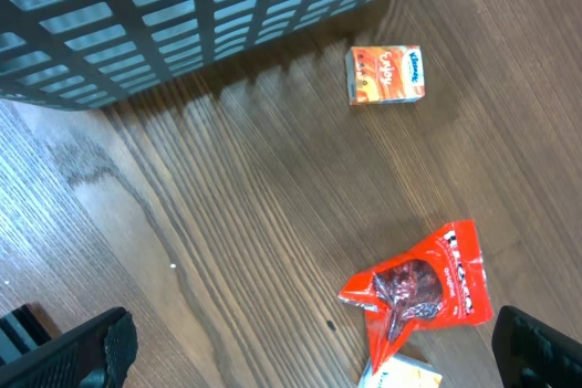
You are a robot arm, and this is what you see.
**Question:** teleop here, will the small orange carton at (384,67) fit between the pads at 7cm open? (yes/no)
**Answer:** yes

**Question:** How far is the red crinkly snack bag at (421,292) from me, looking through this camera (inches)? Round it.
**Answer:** 13in

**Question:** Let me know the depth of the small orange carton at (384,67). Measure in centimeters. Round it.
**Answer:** 35cm

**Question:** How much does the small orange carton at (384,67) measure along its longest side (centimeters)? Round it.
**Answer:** 8cm

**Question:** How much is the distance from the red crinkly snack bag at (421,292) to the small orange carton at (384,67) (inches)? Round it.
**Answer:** 9in

